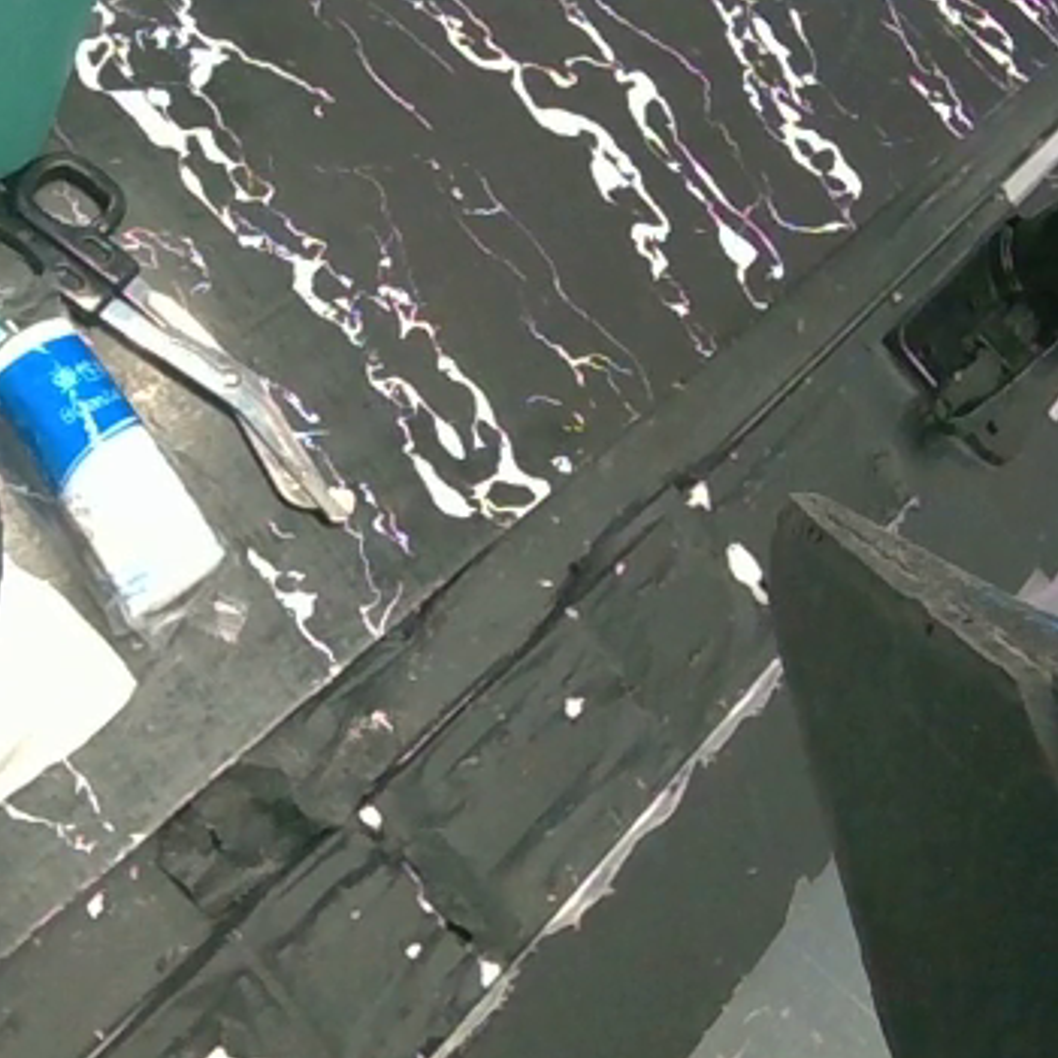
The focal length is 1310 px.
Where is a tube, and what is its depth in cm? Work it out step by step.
Location: (92, 470)
Opposite edges: (21, 340), (181, 597)
Size in the image = √((181 − 21)² + (597 − 340)²) = 303 px
Real size ≈ 8.3 cm
Depth = focal length × real size ÷ size in the image = 1310 × 8.3 ÷ 303 = 35.9 cm
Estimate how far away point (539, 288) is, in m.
0.47
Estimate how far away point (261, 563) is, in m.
0.39
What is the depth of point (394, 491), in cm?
41.8
